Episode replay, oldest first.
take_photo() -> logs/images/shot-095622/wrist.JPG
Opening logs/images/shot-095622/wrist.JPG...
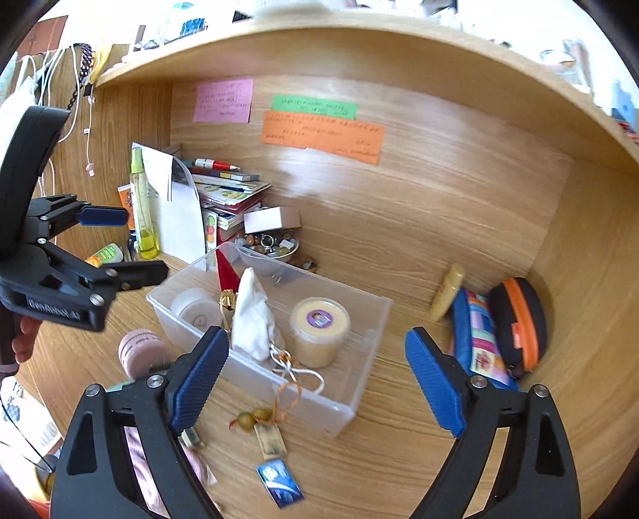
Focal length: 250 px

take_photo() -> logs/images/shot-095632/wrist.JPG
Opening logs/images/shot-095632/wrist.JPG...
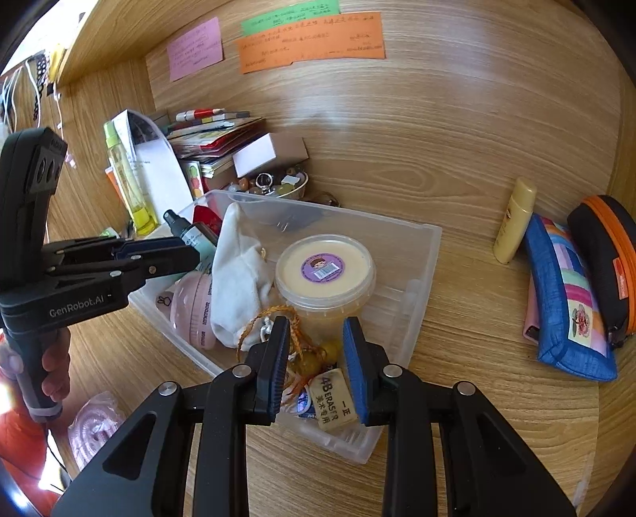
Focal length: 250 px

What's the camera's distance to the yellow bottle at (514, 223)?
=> It's about 19.9 centimeters away.
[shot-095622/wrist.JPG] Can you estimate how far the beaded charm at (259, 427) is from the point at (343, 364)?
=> approx 13.5 centimeters
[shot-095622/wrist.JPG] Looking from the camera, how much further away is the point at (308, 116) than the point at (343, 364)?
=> By about 5.0 centimeters.
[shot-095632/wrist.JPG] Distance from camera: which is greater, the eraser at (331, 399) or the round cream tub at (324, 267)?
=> The round cream tub is further away.
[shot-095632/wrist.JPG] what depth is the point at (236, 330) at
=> Somewhere near 14.4 centimeters.
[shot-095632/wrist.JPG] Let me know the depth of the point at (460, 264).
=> About 24.6 centimeters from the camera.
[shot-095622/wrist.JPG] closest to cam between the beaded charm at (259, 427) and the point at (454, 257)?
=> The beaded charm at (259, 427) is in front.
